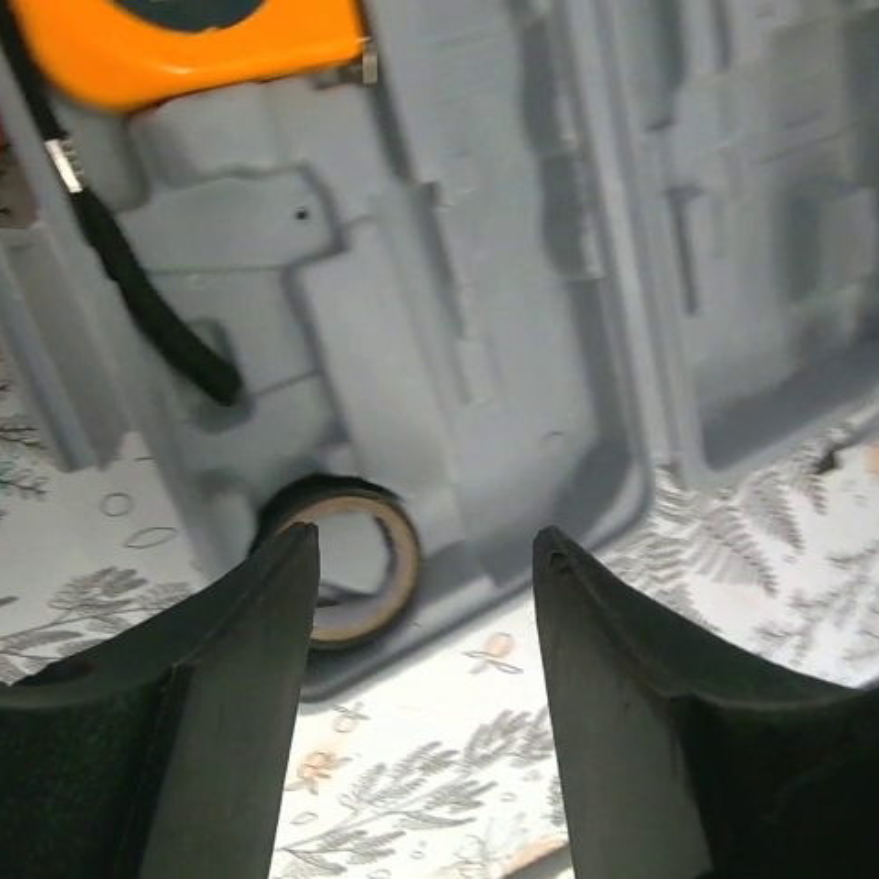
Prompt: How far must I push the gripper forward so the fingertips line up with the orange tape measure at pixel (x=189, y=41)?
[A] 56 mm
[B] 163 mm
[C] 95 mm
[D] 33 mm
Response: A

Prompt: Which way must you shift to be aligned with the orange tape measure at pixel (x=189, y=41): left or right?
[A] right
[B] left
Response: B

